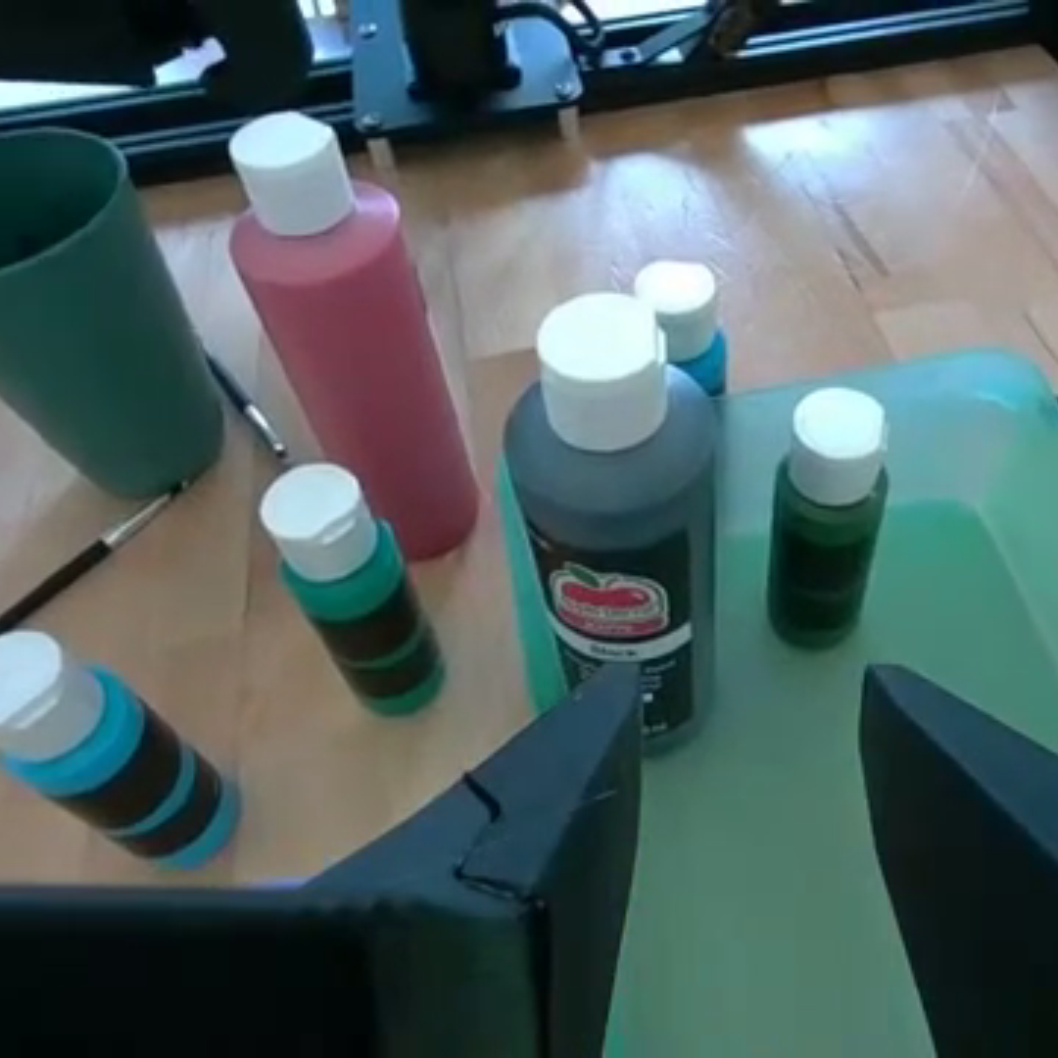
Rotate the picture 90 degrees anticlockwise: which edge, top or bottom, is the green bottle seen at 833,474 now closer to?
top
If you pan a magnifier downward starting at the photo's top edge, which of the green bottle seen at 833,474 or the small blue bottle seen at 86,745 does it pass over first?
the green bottle
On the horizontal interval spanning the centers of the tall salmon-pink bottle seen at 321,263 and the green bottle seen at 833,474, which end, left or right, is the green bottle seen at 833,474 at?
right
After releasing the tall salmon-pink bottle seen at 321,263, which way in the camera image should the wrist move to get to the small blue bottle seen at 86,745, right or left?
left
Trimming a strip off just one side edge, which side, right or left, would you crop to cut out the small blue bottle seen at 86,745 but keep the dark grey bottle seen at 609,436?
left
